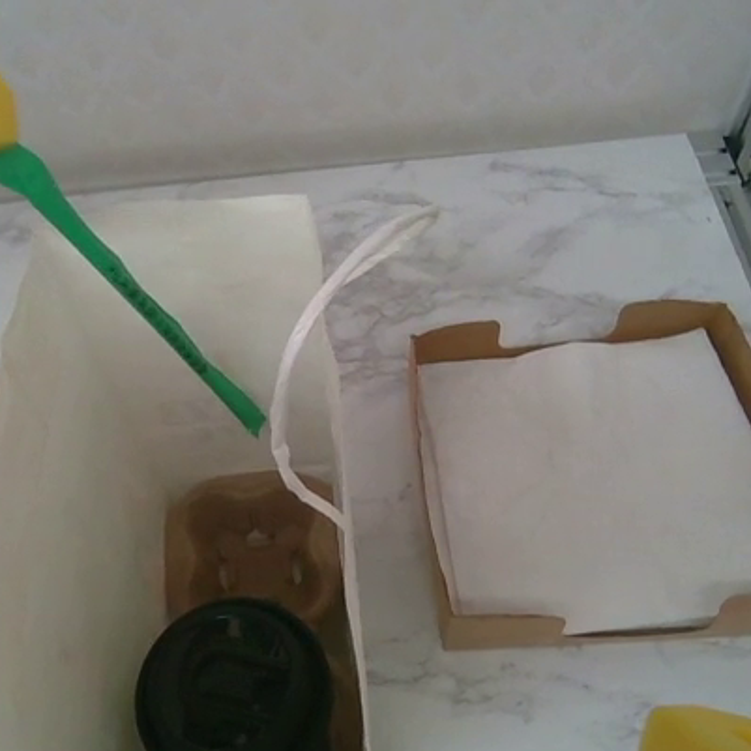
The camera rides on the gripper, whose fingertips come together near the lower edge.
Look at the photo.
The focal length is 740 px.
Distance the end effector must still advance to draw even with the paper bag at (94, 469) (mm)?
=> Around 237 mm to go.
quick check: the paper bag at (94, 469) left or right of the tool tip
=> I'd say left.
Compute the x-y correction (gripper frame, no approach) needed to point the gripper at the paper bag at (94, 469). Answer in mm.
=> Shift 85 mm left and 76 mm down.
